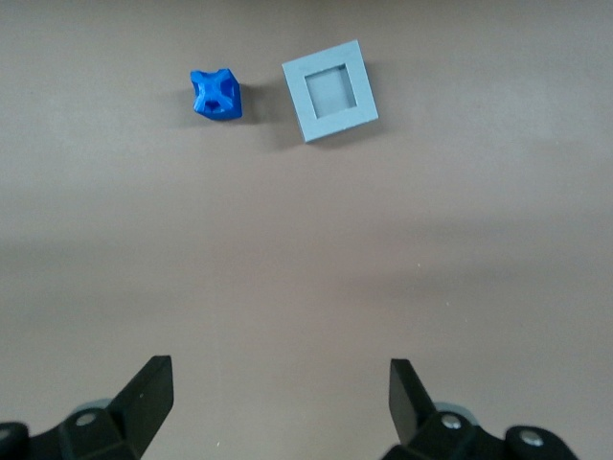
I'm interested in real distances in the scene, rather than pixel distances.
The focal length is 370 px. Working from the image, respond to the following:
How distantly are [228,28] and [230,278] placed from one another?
1.102ft

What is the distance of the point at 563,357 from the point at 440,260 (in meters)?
0.25

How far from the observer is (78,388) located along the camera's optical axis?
547mm

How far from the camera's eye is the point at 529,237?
21.15 inches

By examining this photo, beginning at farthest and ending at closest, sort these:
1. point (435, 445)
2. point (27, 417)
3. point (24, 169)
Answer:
point (27, 417), point (24, 169), point (435, 445)

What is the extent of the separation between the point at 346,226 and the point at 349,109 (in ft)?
0.55

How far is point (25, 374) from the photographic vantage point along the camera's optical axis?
21.27 inches

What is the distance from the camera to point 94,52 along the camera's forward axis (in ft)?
1.55

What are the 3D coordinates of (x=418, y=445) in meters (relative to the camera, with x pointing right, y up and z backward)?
(0.025, -0.050, -0.086)

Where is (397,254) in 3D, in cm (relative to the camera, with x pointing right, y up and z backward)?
(12.4, -3.4, -53.3)

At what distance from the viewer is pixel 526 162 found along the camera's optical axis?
20.53 inches

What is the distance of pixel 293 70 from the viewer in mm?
417

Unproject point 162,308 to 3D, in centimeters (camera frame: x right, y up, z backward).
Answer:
(-21.5, -11.2, -53.3)

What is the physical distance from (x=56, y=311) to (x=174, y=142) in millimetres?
302

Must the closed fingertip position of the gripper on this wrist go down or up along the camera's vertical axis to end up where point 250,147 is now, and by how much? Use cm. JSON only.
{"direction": "up", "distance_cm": 16.8}

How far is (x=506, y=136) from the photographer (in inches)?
20.30

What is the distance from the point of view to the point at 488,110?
1.679ft

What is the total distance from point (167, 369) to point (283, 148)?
1.340ft

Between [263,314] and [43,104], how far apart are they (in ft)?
1.34

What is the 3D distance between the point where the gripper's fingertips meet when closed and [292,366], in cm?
42.2

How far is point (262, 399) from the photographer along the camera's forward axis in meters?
0.56

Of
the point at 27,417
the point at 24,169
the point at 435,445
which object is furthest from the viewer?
the point at 27,417

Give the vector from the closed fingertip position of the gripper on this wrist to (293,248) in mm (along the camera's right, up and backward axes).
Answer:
(-15, 28, -373)

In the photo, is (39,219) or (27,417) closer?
(39,219)

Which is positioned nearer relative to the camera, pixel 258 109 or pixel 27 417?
pixel 258 109

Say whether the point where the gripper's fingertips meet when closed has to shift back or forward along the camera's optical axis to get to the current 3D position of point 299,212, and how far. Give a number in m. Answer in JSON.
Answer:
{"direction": "forward", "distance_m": 0.365}
